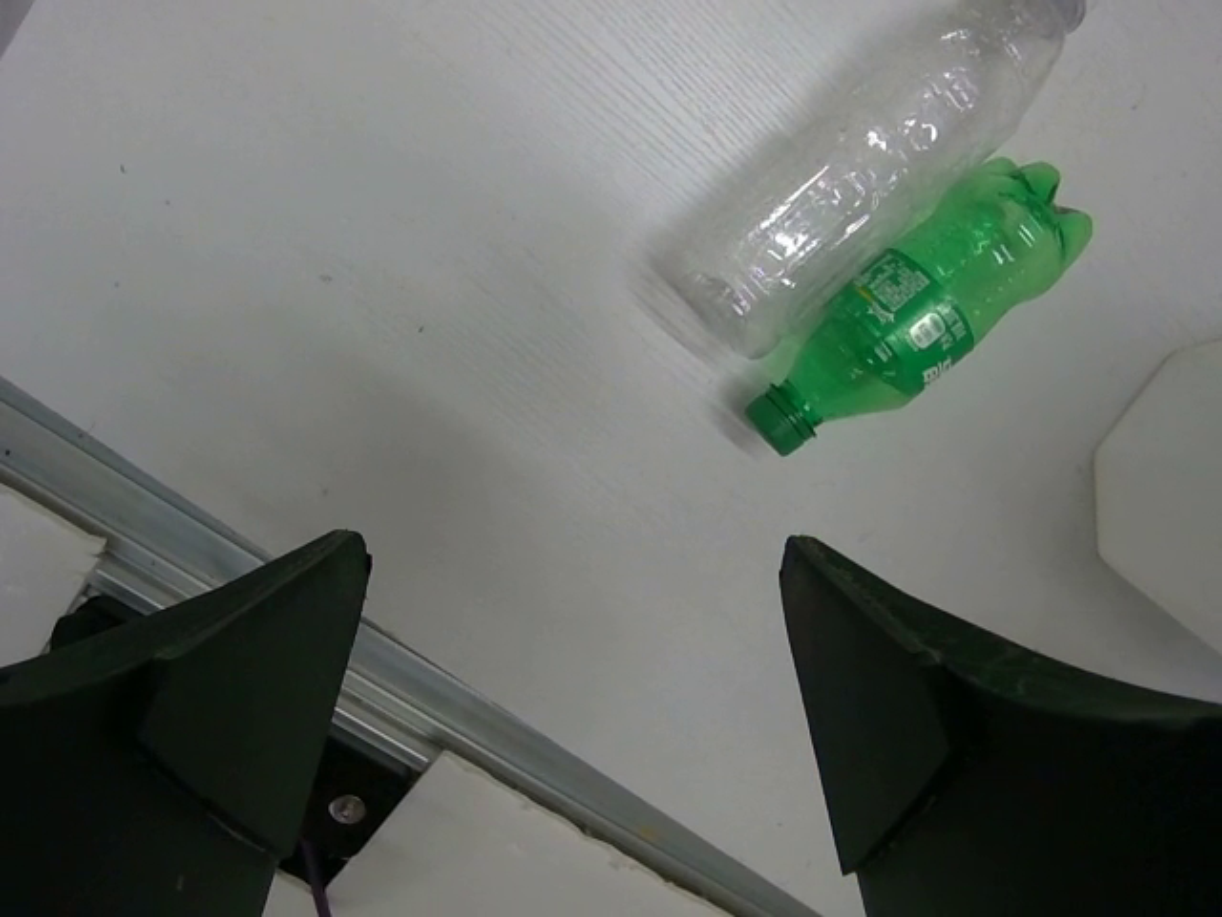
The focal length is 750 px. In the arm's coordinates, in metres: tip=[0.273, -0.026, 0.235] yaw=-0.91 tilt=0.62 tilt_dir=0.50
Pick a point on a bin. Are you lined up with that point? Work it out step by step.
Bin: at (1165, 497)
Going straight down, the gripper lands at: (537, 375)
Gap right in the picture ≈ 0.291 m
Gap up in the picture ≈ -0.053 m
Picture right, in the arm's axes = (cos(yaw), sin(yaw)) = (cos(-0.91), sin(-0.91)) = (0.614, -0.790)
Picture up, in the arm's axes = (-sin(yaw), cos(yaw)) = (0.790, 0.614)
Move = gap right · picture right + gap up · picture up = 0.291 · (0.614, -0.790) + (-0.053) · (0.790, 0.614) = (0.137, -0.262) m
New position = tip + move = (0.273, -0.026) + (0.137, -0.262) = (0.410, -0.288) m
Length of the move = √(0.137² + (-0.262)²) = 0.296 m
Lined up (within 0.02 m)? 0.296 ≥ 0.02, so no
